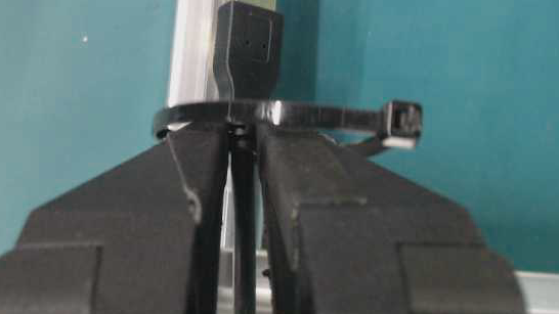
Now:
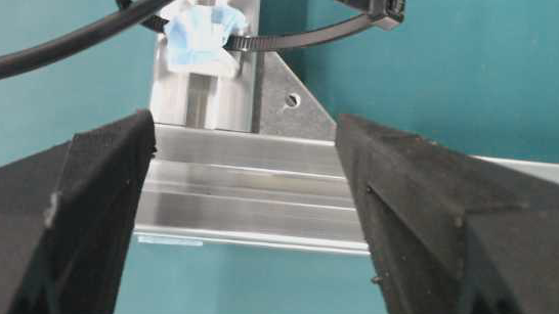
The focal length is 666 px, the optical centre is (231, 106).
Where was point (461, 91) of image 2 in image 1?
[479, 186]
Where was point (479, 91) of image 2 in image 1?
[498, 186]
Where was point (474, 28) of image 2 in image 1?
[491, 117]
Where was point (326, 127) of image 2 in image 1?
hidden
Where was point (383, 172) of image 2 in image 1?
on the gripper
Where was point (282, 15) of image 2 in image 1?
hidden
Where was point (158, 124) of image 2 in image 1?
hidden
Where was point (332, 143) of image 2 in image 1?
hidden
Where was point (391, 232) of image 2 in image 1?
on the gripper
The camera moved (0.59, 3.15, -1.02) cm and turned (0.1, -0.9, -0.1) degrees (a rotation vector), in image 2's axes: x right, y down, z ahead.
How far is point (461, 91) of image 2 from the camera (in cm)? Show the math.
Same point in image 1: (479, 186)
Lens distortion: small
Corrected for the turn = (479, 186) rotated by (-0.1, 0.9, 0.1) degrees = (491, 188)
Shift in y = 188 - 91 = 97 px
Pixels from centre = 188 - 106 = 82 px
Depth = (focal length * move down - pixels from centre * move ahead) / shift = (666 * 3.15 - 82 * (-1.02)) / 97 = (2097.9 - (-83.64)) / 97 = 2181.54 / 97 = 22.5 cm
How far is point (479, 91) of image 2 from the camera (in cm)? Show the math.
Same point in image 1: (498, 186)
Lens distortion: small
Corrected for the turn = (498, 186) rotated by (-0.1, 0.9, 0.1) degrees = (510, 188)
Shift in y = 188 - 91 = 97 px
Pixels from centre = 188 - 106 = 82 px
Depth = (focal length * move down - pixels from centre * move ahead) / shift = (666 * 3.15 - 82 * (-1.02)) / 97 = (2097.9 - (-83.64)) / 97 = 2181.54 / 97 = 22.5 cm
